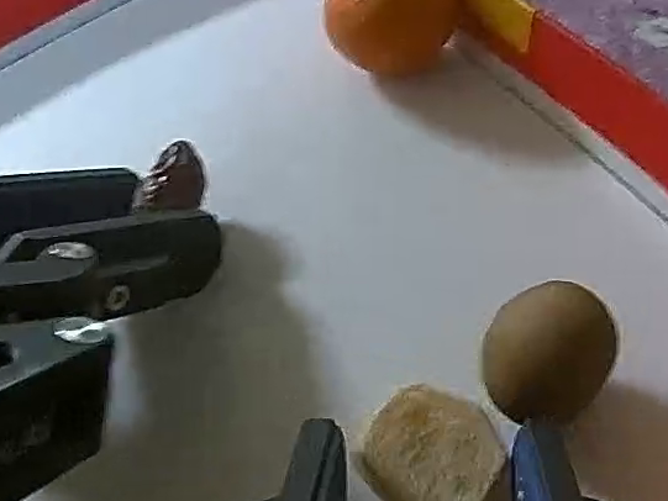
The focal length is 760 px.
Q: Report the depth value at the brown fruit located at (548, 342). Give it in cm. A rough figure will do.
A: 13
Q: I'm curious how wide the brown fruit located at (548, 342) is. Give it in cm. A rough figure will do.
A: 2
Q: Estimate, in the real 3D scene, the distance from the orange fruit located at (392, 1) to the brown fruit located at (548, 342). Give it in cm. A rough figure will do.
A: 10
